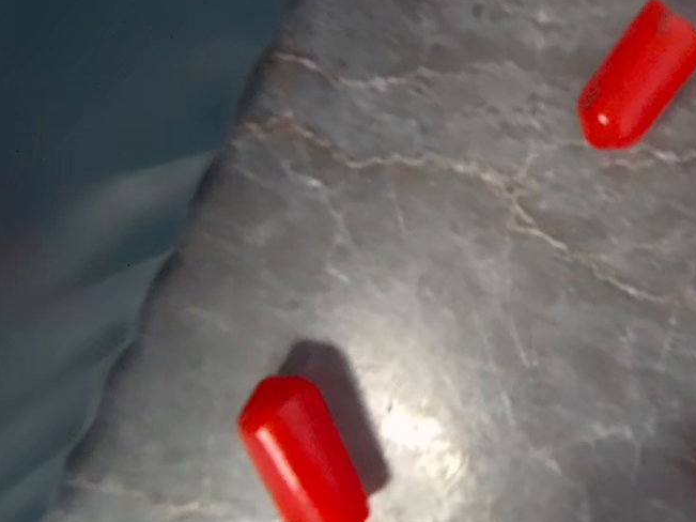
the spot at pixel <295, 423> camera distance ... 10.9 centimetres
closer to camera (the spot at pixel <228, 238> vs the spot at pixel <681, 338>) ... the spot at pixel <681, 338>
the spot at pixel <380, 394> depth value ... 11.2 centimetres
